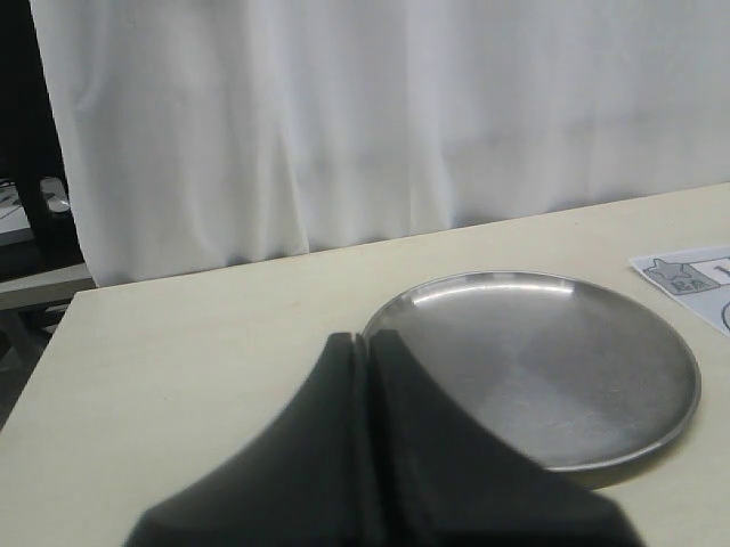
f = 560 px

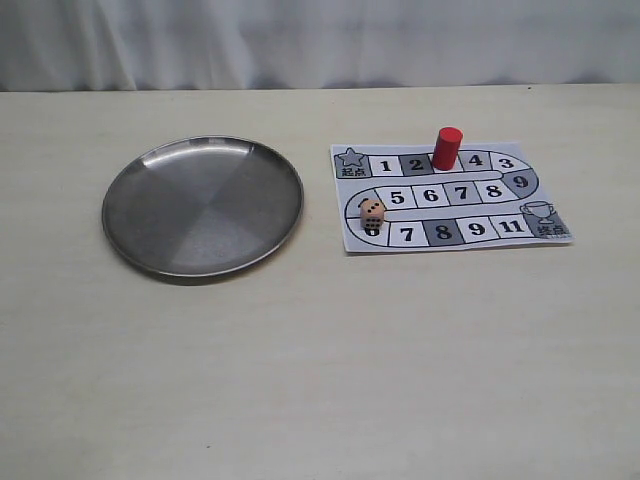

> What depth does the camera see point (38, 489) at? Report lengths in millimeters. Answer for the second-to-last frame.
383 mm
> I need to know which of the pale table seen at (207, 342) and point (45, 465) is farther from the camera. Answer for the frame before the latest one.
the pale table seen at (207, 342)
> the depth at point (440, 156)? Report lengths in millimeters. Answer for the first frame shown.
688 mm
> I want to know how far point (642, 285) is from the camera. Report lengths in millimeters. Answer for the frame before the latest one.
559 mm
